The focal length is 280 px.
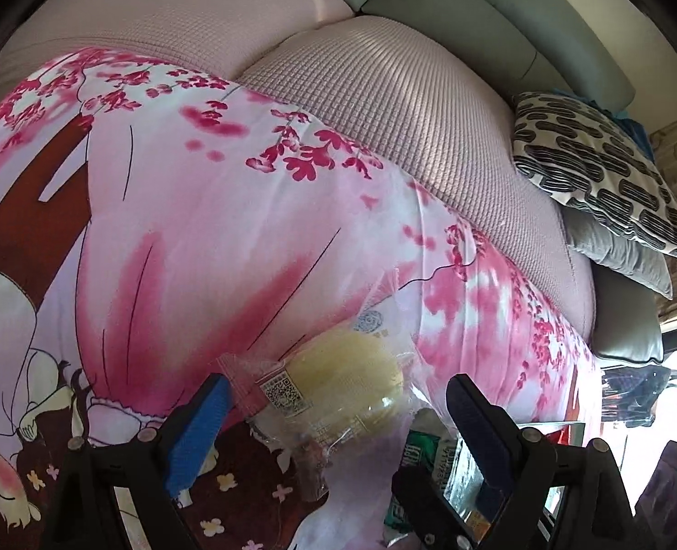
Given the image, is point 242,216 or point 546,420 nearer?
point 242,216

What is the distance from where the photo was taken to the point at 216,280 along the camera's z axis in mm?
128

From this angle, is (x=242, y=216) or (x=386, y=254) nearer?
(x=242, y=216)

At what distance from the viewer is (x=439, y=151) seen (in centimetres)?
26.3

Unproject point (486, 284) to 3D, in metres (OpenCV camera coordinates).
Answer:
(0.130, 0.006, 0.223)

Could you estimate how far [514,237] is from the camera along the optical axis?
0.30m

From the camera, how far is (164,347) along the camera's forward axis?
107 millimetres

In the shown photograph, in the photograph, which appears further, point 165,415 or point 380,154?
point 380,154

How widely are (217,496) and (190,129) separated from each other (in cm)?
21.0

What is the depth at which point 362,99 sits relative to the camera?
0.785 ft

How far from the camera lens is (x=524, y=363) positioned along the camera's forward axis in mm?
226

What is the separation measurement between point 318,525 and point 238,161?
219 mm

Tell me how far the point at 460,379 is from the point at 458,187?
0.23m

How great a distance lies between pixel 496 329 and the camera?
21.6cm

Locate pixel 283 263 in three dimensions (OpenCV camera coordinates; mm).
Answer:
(-29, -7, 148)

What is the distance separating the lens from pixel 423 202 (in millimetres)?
219

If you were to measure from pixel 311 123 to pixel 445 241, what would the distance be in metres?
0.14

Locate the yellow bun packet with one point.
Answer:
(338,387)
